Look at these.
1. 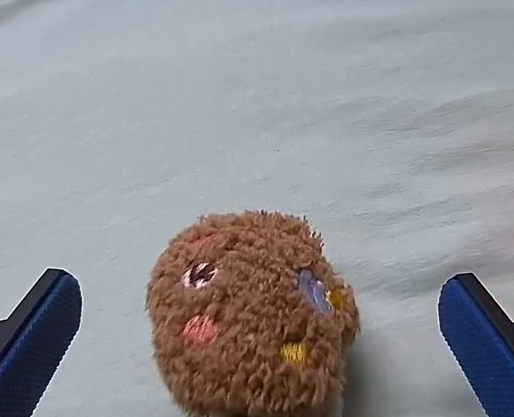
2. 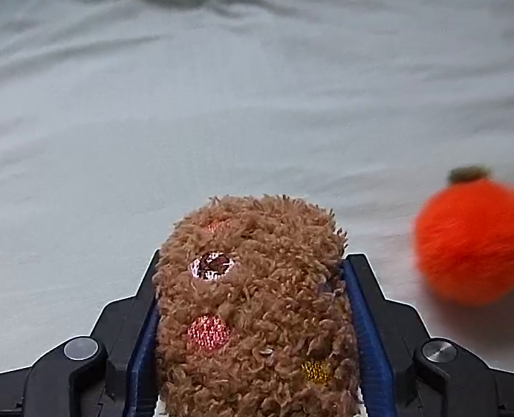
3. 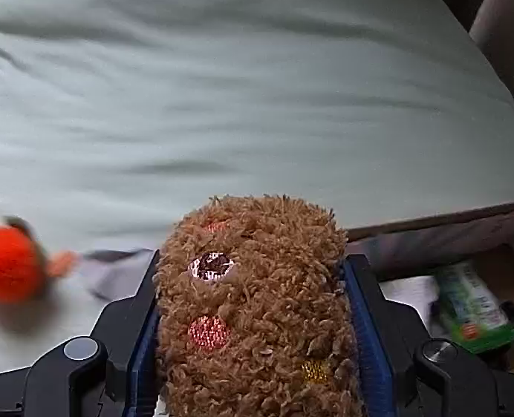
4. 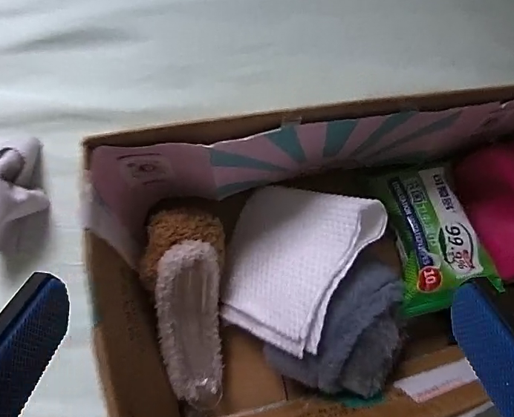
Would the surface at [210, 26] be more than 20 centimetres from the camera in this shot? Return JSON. {"answer": true}
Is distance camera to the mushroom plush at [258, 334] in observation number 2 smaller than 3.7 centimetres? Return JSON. {"answer": false}
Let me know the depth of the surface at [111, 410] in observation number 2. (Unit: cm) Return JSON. {"answer_cm": 6.9}
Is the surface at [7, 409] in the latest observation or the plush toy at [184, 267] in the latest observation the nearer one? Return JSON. {"answer": "surface at [7, 409] in the latest observation"}
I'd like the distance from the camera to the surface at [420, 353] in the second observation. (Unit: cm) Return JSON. {"answer_cm": 7.7}
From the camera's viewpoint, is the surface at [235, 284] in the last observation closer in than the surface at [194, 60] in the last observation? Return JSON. {"answer": true}
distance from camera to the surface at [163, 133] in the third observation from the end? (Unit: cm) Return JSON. {"answer_cm": 34.2}
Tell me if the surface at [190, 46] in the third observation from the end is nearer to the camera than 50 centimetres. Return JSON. {"answer": true}
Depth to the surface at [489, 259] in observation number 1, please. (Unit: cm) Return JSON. {"answer_cm": 14.6}
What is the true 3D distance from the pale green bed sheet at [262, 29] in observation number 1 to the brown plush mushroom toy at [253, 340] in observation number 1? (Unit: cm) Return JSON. {"answer_cm": 17.5}
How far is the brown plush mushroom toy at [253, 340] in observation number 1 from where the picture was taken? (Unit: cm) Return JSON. {"answer_cm": 10.0}
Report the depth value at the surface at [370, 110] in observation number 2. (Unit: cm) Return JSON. {"answer_cm": 34.1}
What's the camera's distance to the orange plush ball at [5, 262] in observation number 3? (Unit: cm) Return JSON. {"answer_cm": 35.7}
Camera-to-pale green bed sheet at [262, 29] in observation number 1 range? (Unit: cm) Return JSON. {"answer_cm": 22.5}
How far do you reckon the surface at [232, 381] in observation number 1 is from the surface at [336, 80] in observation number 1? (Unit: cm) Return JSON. {"answer_cm": 14.6}
